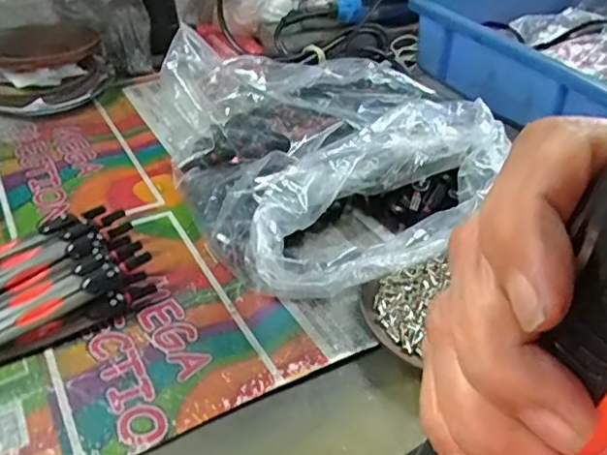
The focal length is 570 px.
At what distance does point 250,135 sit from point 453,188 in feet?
0.535

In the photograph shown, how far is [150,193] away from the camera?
1.469 feet

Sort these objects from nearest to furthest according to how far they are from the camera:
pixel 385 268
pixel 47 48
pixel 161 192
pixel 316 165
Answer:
pixel 385 268 → pixel 316 165 → pixel 161 192 → pixel 47 48

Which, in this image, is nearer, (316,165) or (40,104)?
(316,165)

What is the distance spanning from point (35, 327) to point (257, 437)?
0.141m

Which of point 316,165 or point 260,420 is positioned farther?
point 316,165

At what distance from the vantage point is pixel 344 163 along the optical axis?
39.2cm

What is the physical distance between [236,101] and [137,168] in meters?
0.101

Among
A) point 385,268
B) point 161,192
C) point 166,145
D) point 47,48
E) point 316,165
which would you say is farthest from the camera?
point 47,48

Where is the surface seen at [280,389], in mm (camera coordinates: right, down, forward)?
(-12, 86, 304)

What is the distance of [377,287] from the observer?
35.7cm

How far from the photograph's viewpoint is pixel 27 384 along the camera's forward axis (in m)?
0.305

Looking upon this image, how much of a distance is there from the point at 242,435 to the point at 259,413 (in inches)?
0.56

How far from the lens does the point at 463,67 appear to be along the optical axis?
1.870 feet

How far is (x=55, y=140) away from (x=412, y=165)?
0.314 meters

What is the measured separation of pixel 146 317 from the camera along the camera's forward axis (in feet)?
1.132

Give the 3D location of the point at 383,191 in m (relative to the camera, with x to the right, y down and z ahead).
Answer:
(0.060, -0.027, 0.427)

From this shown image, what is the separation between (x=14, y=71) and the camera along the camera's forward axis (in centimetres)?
54.0

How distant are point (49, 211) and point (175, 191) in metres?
0.092

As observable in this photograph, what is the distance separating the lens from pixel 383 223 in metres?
0.418

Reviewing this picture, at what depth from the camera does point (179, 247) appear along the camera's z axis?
39.7cm

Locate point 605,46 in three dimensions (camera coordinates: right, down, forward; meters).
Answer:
(0.349, -0.209, 0.660)
